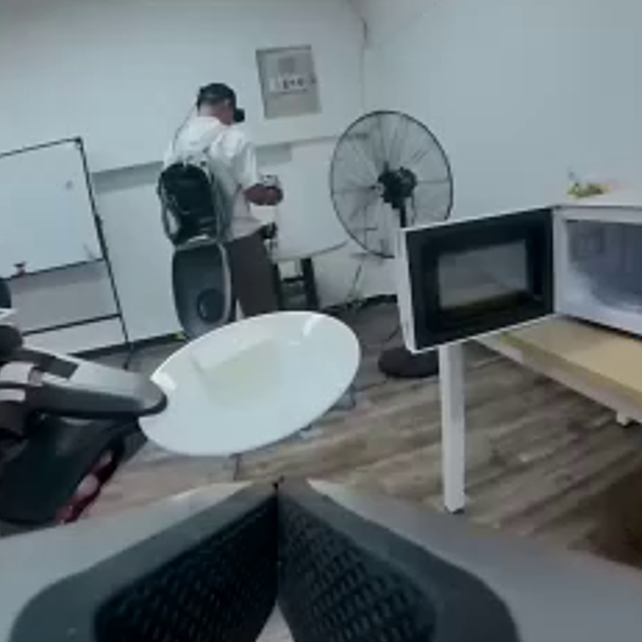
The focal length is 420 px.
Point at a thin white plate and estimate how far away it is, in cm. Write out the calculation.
Location: (262, 379)
Edges: (148, 434), (352, 332)
Span in the image = sqrt((352 - 148)**2 + (434 - 332)**2) = 228 px
Physical span ~ 14.4 cm
Distance from the camera = focal length * physical span / span in the image = 420 * 14.4 / 228 = 26.5 cm
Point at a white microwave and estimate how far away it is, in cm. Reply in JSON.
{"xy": [640, 273], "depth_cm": 76.4}
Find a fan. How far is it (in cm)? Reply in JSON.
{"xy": [393, 170], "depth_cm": 209.1}
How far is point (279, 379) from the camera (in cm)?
26.4
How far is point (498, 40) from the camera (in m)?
1.779
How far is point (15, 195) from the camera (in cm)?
260.0
